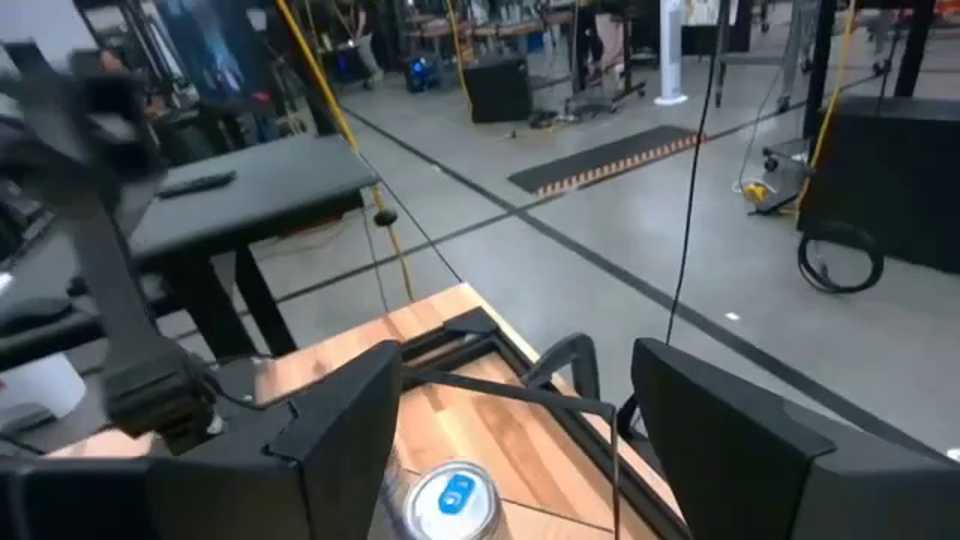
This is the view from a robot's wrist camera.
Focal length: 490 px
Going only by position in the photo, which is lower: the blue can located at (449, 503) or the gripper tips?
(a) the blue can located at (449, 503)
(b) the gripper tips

a

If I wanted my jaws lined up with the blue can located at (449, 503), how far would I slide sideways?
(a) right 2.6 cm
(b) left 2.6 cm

b

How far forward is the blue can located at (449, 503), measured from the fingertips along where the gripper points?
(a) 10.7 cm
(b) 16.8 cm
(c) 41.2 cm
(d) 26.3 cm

a

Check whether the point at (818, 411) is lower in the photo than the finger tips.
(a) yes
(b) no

a

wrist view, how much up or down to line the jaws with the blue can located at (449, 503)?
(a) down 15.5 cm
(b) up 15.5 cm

a

